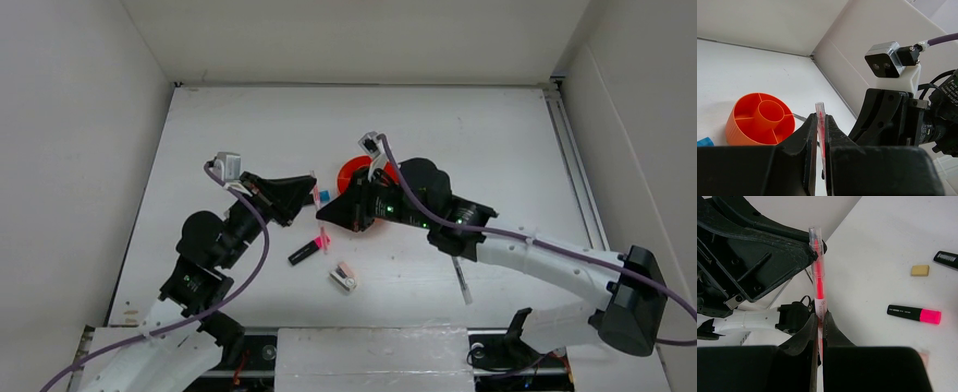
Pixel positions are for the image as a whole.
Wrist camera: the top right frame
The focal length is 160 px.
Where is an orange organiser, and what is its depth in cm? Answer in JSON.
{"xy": [738, 133], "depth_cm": 31.9}
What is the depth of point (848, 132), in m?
0.714
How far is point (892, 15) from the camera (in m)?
0.737
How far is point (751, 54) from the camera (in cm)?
63.9
